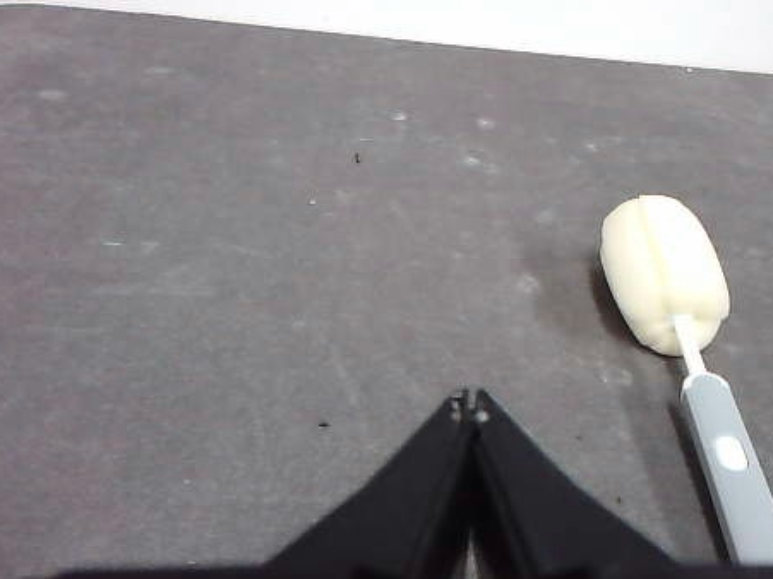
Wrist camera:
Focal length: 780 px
In the wrist view, the vertical jog that puts the tool tip in line with the grey handle is 98 mm down.
The TCP must translate sideways to align with the grey handle, by 93 mm right.
The fingertips would draw level with the grey handle after a forward move of 100 mm.
